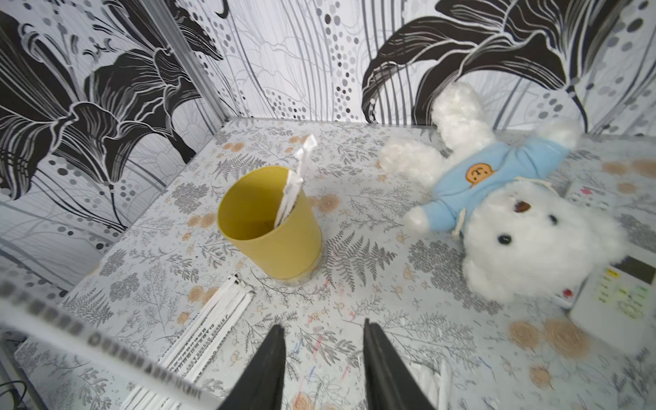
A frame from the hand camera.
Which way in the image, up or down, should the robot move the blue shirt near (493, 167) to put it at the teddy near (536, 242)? down
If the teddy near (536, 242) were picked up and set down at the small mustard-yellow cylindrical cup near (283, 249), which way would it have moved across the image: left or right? left
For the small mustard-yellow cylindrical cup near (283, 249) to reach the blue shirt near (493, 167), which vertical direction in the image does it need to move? up
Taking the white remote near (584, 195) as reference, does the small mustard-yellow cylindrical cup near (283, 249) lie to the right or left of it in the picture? left
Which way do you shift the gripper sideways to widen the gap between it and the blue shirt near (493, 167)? left
